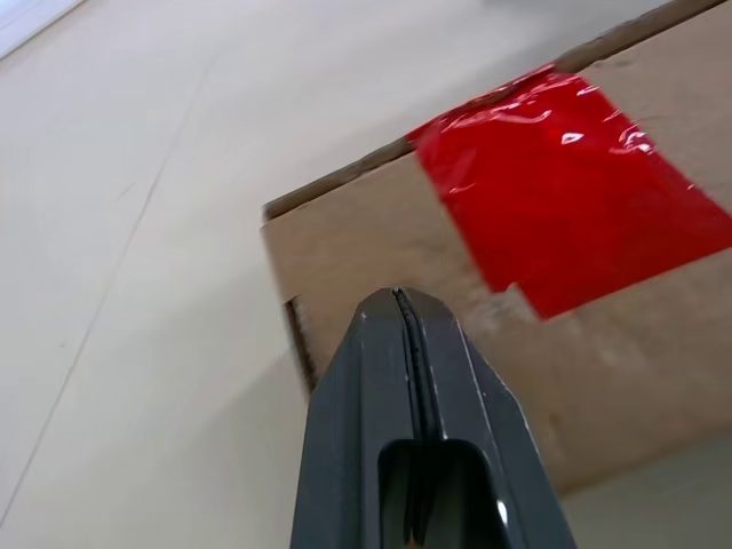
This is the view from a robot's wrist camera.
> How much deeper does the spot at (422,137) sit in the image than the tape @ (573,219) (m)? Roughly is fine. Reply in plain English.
With the tape @ (573,219) set to zero depth, the spot at (422,137) sits at 0.03 meters.
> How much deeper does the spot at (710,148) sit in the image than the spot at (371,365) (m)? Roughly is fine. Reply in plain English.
With the spot at (371,365) set to zero depth, the spot at (710,148) sits at 0.03 meters.
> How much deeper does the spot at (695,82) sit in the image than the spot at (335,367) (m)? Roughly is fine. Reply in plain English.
With the spot at (335,367) set to zero depth, the spot at (695,82) sits at 0.04 meters.
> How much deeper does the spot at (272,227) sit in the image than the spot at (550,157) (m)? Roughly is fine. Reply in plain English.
With the spot at (550,157) set to zero depth, the spot at (272,227) sits at 0.02 meters.
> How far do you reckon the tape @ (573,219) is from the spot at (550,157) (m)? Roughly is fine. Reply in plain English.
The 3D distance between the tape @ (573,219) and the spot at (550,157) comes to 0.02 meters.
